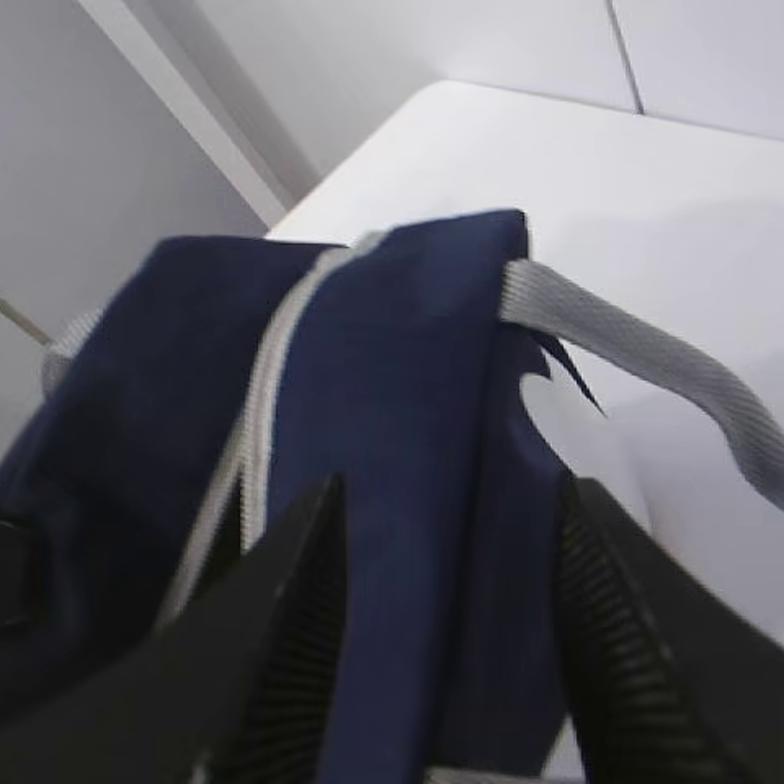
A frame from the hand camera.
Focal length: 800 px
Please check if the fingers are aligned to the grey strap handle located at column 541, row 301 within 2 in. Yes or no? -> yes
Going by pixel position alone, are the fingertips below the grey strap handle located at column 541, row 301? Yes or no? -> yes
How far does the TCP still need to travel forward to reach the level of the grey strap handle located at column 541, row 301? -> 3.2 in
